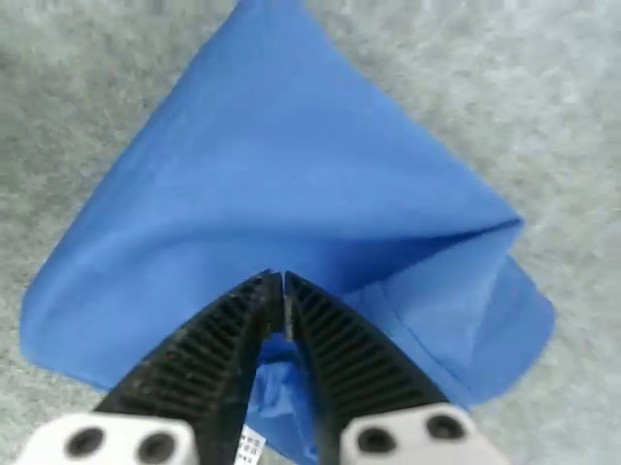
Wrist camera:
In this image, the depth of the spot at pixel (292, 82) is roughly 143 millimeters.
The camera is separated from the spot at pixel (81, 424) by 75 millimeters.
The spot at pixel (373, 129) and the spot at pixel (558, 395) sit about 159 millimeters from each other.
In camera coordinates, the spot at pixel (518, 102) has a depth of 155 millimeters.
